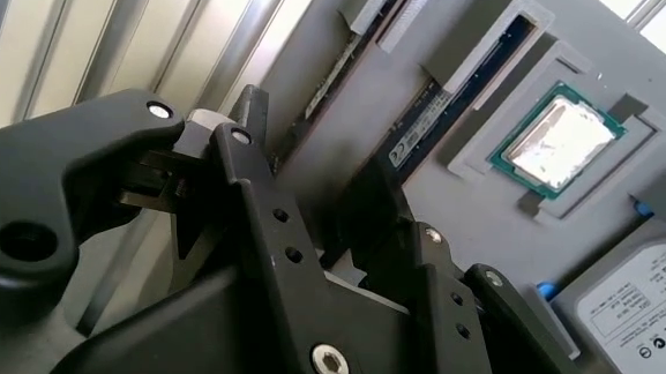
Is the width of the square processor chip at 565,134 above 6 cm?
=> no
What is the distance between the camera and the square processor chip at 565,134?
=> 6.5 in
